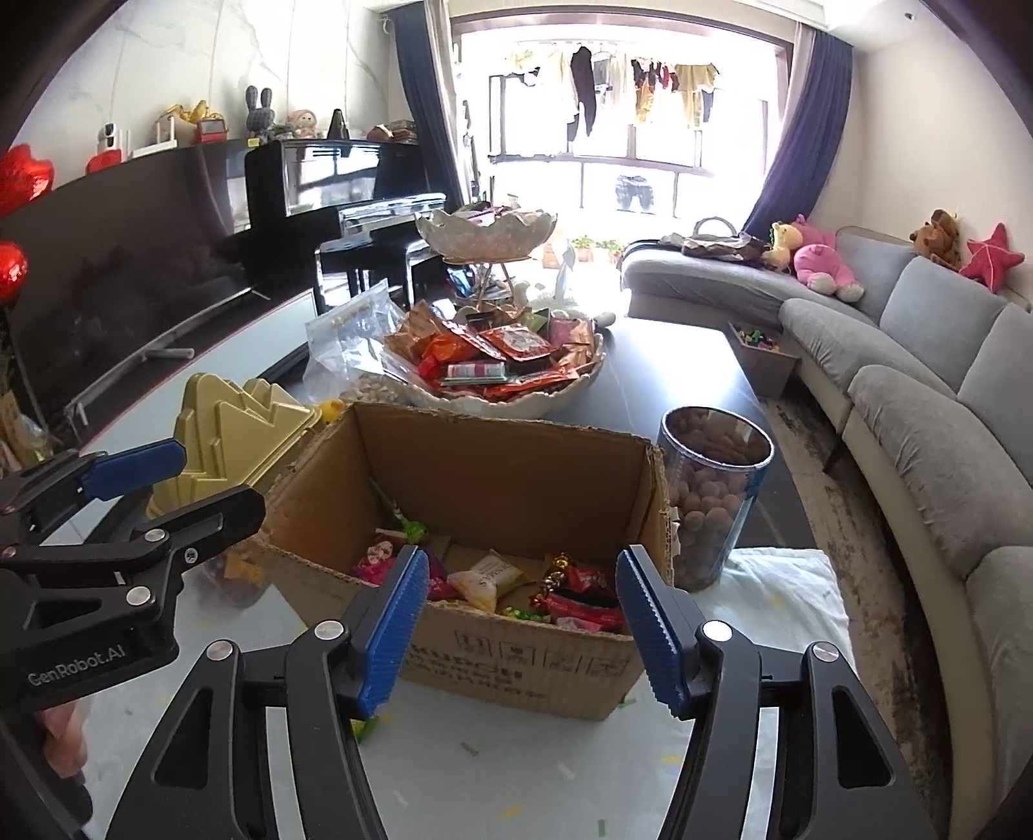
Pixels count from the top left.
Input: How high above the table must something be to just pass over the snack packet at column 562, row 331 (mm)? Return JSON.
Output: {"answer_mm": 126}
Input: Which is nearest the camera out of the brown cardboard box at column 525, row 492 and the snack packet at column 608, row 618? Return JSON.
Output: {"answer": "snack packet"}
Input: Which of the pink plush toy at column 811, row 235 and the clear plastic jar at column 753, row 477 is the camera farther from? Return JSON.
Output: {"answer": "pink plush toy"}
